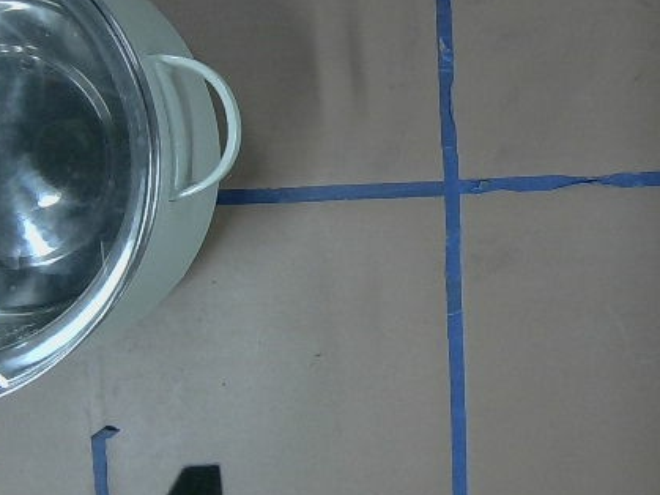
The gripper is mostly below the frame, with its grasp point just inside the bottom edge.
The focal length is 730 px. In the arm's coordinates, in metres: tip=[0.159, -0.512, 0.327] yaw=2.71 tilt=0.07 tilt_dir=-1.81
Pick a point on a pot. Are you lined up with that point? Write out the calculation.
Pot: at (52, 161)
Going straight down, the gripper lands at: (412, 286)
Gap right in the picture ≈ -0.216 m
Gap up in the picture ≈ 0.084 m
Picture right, in the arm's axes = (cos(yaw), sin(yaw)) = (cos(2.71), sin(2.71)) = (-0.908, 0.418)
Picture up, in the arm's axes = (-sin(yaw), cos(yaw)) = (-0.418, -0.908)
Move = gap right × picture right + gap up × picture up = -0.216 × (-0.908, 0.418) + 0.084 × (-0.418, -0.908) = (0.161, -0.167) m
Target = tip + move = (0.159, -0.512) + (0.161, -0.167) = (0.320, -0.679) m
Length of the move = √(0.161² + (-0.167)²) = 0.232 m
Lined up (within 0.02 m)? 0.232 ≥ 0.02, so no
